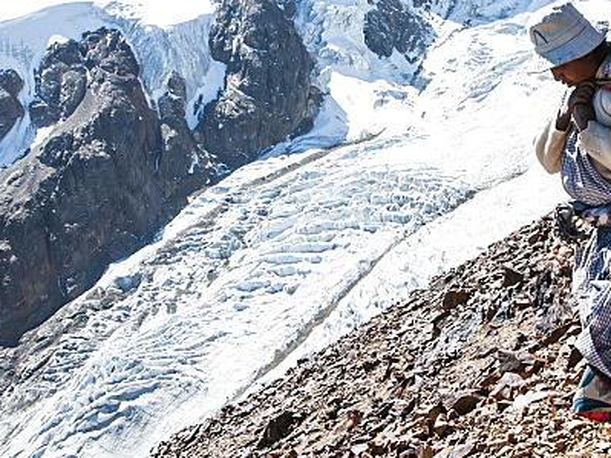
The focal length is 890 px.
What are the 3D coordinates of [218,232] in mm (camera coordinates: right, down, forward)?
(-4328, 105, 46317)

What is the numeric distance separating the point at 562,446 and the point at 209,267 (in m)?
40.2

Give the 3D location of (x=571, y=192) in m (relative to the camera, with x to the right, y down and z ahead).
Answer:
(1.03, -0.14, 3.35)

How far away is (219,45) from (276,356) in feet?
119

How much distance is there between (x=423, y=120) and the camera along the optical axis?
2432 inches

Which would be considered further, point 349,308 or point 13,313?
point 13,313

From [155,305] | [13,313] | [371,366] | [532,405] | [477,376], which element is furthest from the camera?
[13,313]

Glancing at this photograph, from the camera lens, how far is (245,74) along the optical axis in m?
65.4

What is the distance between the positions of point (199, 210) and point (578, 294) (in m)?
53.4

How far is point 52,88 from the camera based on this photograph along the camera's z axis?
63814 mm

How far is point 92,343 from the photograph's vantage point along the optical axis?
4359 centimetres

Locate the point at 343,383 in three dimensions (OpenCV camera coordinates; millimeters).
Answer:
(366, 1394, 8171)

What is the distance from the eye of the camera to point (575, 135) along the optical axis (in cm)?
327

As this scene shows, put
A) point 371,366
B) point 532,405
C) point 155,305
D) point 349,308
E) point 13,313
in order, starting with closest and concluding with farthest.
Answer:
point 532,405
point 371,366
point 349,308
point 155,305
point 13,313

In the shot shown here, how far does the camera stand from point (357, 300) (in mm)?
35377

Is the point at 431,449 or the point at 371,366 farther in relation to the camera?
the point at 371,366

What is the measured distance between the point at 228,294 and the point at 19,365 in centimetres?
1360

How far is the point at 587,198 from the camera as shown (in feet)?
10.9

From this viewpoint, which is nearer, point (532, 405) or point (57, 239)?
point (532, 405)

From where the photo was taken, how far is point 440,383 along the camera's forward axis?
21.3 ft

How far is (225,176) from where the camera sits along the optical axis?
62.4 meters

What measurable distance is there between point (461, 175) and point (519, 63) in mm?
21326

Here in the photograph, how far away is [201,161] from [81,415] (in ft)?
101
